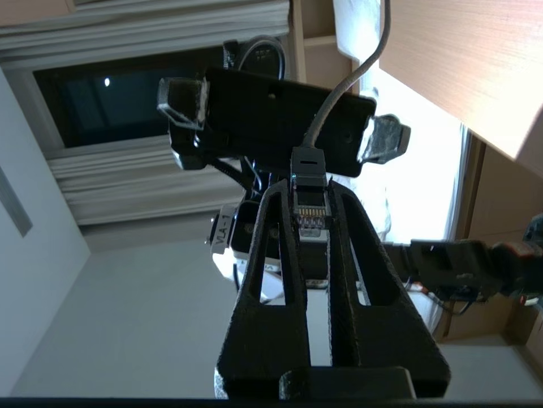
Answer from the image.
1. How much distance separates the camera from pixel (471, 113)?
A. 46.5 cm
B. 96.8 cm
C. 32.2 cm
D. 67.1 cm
D. 67.1 cm
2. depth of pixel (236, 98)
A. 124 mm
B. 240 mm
B. 240 mm
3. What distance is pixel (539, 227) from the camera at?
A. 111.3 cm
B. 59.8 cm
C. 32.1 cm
B. 59.8 cm
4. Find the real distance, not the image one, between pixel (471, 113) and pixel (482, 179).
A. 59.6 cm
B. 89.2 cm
B. 89.2 cm
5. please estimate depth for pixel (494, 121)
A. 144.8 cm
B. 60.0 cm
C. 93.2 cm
B. 60.0 cm
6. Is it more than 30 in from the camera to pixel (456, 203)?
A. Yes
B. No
A. Yes
